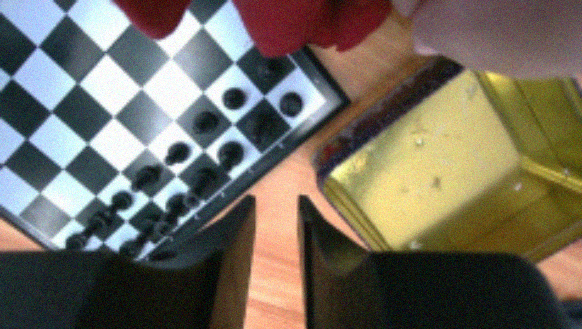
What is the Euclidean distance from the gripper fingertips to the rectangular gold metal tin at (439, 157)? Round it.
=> Roughly 0.17 m.
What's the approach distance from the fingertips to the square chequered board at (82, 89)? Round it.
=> Roughly 0.09 m.
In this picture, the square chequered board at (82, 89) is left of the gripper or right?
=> Left.
